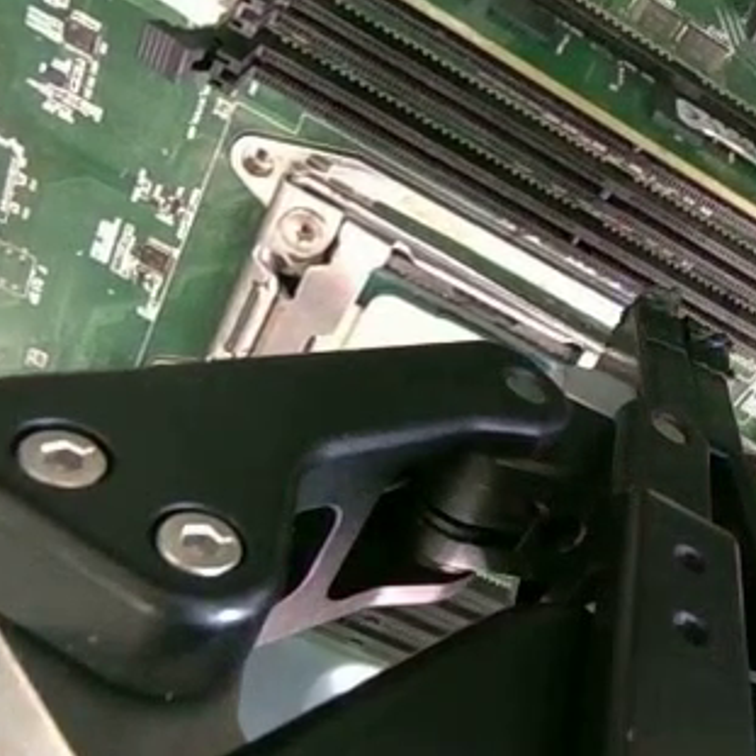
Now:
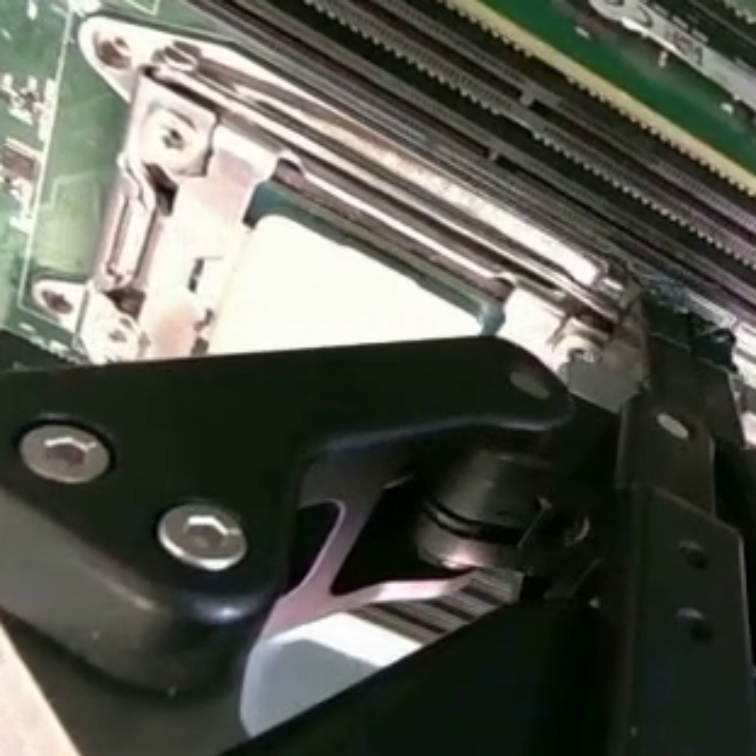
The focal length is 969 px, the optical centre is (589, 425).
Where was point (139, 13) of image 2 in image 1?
[283, 133]
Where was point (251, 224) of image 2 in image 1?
[362, 305]
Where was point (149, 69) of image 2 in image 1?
[288, 176]
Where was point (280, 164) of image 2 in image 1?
[393, 253]
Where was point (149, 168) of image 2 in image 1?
[276, 259]
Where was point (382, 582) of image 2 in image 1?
on the gripper
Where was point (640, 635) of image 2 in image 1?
on the gripper
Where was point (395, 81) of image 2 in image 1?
[497, 182]
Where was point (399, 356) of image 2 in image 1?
on the gripper
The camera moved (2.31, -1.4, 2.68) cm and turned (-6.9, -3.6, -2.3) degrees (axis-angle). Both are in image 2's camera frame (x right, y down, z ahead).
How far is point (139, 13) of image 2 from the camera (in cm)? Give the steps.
Match in image 1: (283, 133)
Lens distortion: small
Corrected for the turn = (283, 133) rotated by (6.9, 3.6, 2.3) degrees = (351, -5)
Shift in x = 351 - 139 = 212 px
Pixels from centre = 351 - 589 = -238 px
Depth = (focal length * move right - pixels from centre * move ahead) / shift = (969 * 2.31 - (-238) * 2.68) / 212 = (2238.39 - (-637.84)) / 212 = 2876.23 / 212 = 13.6 cm
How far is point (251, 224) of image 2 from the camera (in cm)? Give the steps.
Match in image 1: (362, 305)
Lens distortion: small
Corrected for the turn = (362, 305) rotated by (6.9, 3.6, 2.3) degrees = (428, 178)
Shift in x = 428 - 251 = 177 px
Pixels from centre = 428 - 589 = -161 px
Depth = (focal length * move right - pixels from centre * move ahead) / shift = (969 * 2.31 - (-161) * 2.68) / 177 = (2238.39 - (-431.48)) / 177 = 2669.87 / 177 = 15.1 cm
